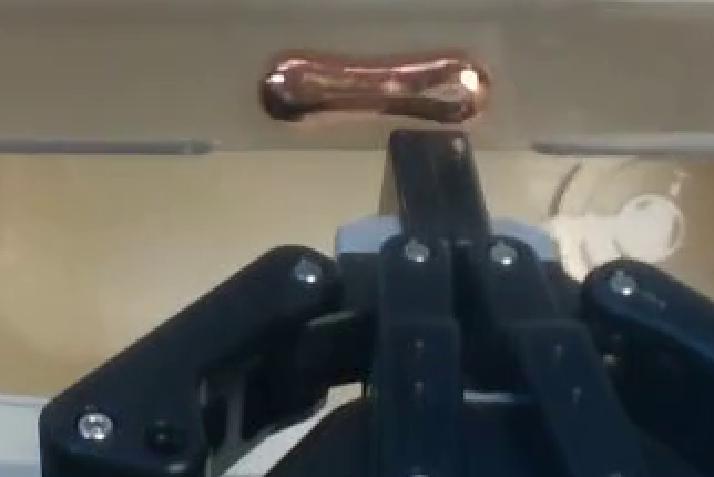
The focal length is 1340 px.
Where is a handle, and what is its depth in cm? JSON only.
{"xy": [375, 87], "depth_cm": 26.0}
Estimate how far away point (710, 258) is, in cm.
50.1
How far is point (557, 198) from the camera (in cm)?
50.1
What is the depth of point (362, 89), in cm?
26.0
